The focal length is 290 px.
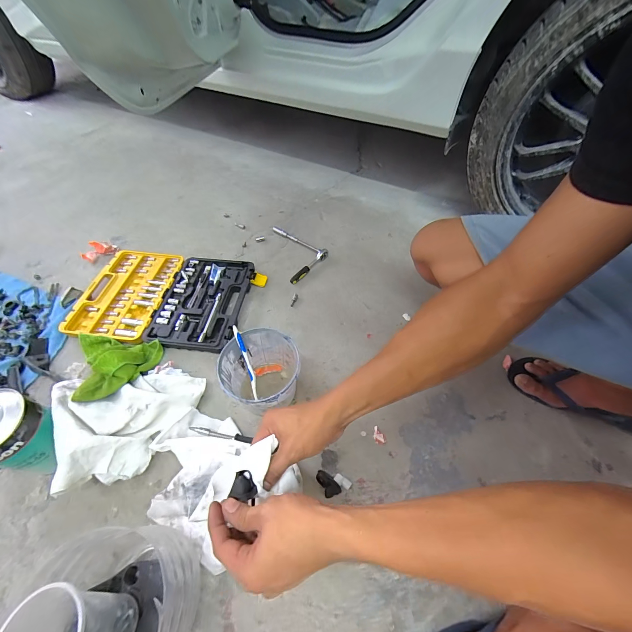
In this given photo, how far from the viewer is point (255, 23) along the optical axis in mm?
751

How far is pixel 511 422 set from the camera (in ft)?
1.834

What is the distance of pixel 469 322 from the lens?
0.323 metres

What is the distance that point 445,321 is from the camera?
33.1cm

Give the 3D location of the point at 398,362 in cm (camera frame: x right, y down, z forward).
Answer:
(9.8, 5.6, 34.3)

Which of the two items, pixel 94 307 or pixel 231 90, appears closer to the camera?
pixel 94 307

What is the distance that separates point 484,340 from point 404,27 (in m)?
0.819

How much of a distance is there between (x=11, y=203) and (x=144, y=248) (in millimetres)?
585

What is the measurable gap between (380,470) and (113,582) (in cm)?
41.5

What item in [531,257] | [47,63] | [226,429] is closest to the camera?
[531,257]

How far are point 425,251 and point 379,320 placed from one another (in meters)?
0.227

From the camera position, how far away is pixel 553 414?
1.864ft

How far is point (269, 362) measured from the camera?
2.047 feet

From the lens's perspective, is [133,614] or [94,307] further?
[94,307]

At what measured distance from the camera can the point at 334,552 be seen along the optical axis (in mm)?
250

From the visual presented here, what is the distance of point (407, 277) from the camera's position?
0.776 m

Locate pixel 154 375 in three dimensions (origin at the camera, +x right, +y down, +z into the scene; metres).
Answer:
(-0.318, 0.118, 0.569)

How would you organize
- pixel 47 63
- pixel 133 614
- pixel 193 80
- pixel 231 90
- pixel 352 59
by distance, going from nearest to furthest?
1. pixel 133 614
2. pixel 193 80
3. pixel 352 59
4. pixel 231 90
5. pixel 47 63

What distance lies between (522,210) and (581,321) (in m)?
0.565

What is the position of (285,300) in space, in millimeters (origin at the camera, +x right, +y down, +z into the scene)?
(-78, -39, 739)

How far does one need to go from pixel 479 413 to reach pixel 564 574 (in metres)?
0.404

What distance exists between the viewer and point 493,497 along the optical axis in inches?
9.61

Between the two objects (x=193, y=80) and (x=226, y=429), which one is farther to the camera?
(x=193, y=80)
